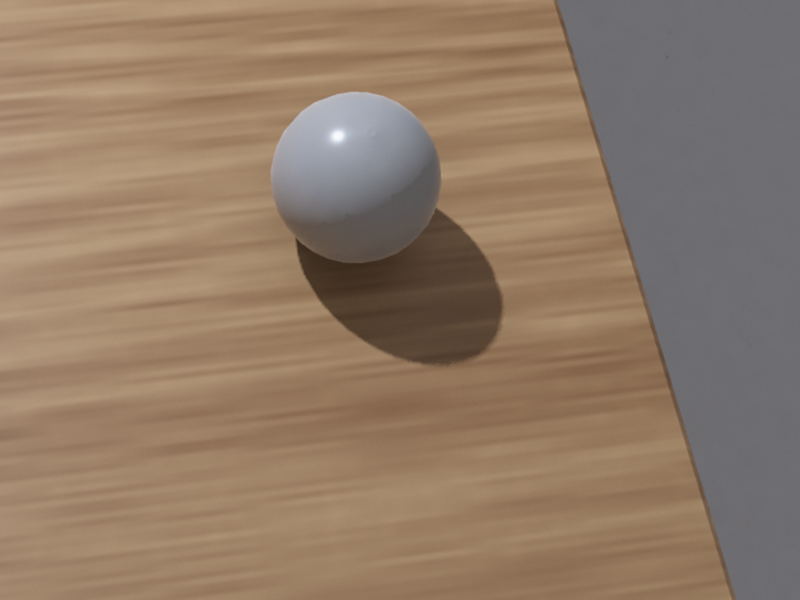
Check whether the distance from the camera to the spot at x=779, y=524 is below 300 centimetres. Answer in JSON.
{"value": true}
distance from camera to the ball at pixel x=356, y=177? Answer in cm. Answer in JSON.
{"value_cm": 82.6}
the depth at the spot at x=308, y=341? Answer in cm. Answer in JSON.
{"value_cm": 84.7}
Depth comparison between the spot at x=300, y=189 and the spot at x=756, y=174: which is farther? Answer in JSON.
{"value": "spot at x=756, y=174"}
What's the range from the camera to the spot at x=378, y=126? Answer in cm. Answer in JSON.
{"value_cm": 83.1}
Give me the range from the camera to the spot at x=482, y=499. Answer in cm. Answer in JSON.
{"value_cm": 83.4}
